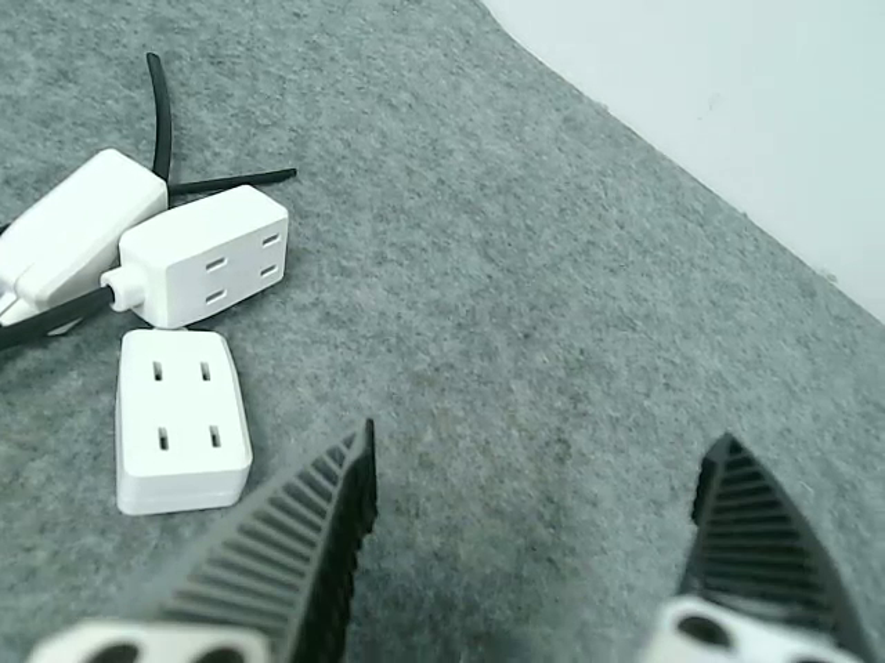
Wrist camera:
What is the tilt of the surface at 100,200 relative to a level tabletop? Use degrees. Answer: 12
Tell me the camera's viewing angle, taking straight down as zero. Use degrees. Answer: 43
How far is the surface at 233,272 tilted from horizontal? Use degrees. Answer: 68
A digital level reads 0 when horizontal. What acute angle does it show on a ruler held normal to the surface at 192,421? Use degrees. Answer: 78
